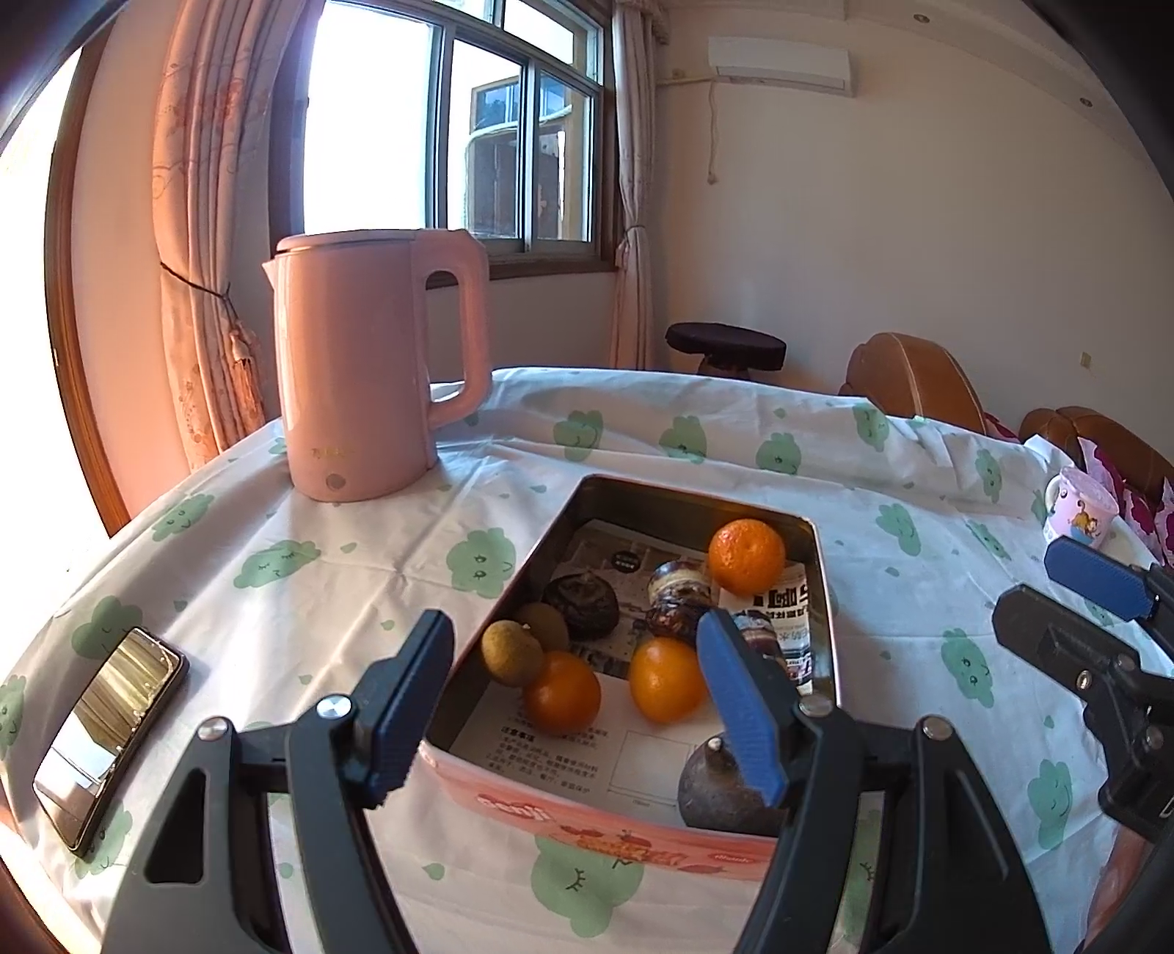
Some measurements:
In a depth map coloured red for near and blue for far, would the yellow-brown round fruit at 511,654 be bluer than the pink kettle?
No
Would turning the camera left swing it away from or toward the pink kettle?
Toward
Suppose a depth sensor's output is colored so far things are bright and near things are dark. Which of the yellow-brown round fruit at 511,654 or the pink kettle shows up darker?
The yellow-brown round fruit
At the same distance, could all of the pink kettle be captured in a frame sized to just contain the yellow-brown round fruit at 511,654?
No
Moving sideways at a steady speed, the pink kettle would exit the picture slowest by heading which way, right or left?
Right
Someone mistakenly called the smaller of these two the bigger one. Which did they call bigger, the pink kettle or the yellow-brown round fruit at 511,654?
The yellow-brown round fruit
